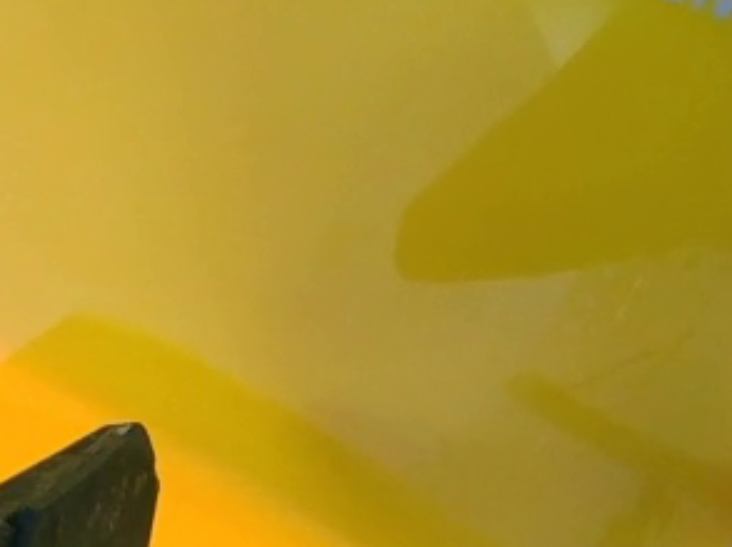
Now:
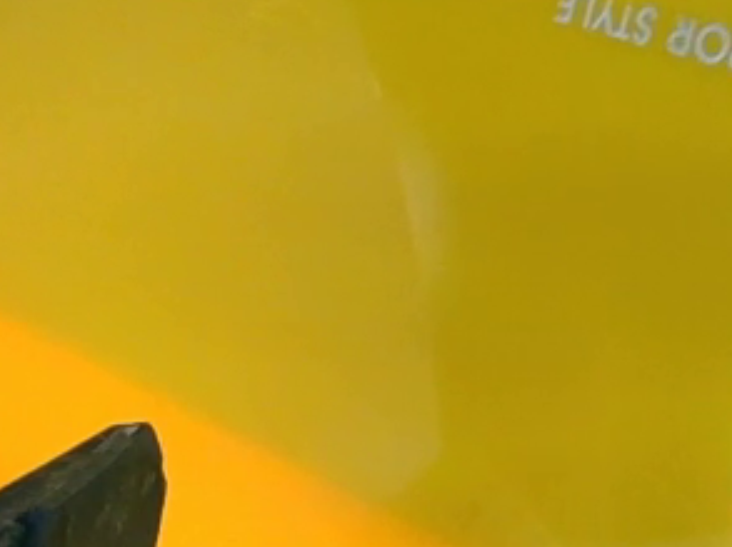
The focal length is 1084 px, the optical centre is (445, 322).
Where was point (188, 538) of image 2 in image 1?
hidden
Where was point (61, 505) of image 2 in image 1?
on the gripper
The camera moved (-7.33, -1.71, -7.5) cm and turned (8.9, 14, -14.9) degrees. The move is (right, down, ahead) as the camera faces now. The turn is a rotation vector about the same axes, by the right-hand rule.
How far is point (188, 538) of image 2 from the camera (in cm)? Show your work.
In image 1: hidden, so can't triangulate
Depth by eye ≈ 28.2 cm
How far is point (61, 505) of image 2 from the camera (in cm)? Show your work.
In image 1: it moves with the camera, so can't triangulate
Depth by eye ≈ 11.3 cm
